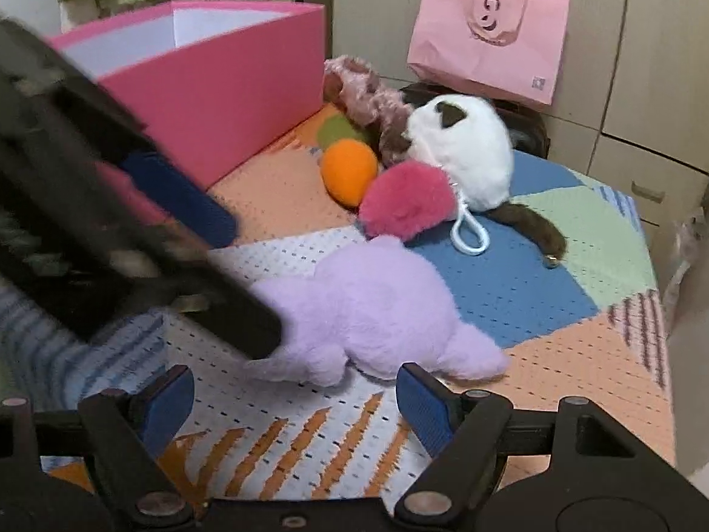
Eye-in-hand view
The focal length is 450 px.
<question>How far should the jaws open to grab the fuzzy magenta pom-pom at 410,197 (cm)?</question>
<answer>5.8 centimeters</answer>
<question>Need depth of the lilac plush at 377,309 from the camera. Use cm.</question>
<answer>18.8 centimeters</answer>
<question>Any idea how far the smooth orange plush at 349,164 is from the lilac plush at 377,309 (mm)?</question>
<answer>136 millimeters</answer>
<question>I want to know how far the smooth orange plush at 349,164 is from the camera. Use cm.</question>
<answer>29.2 centimeters</answer>
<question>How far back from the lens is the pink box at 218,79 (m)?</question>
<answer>0.289 meters</answer>
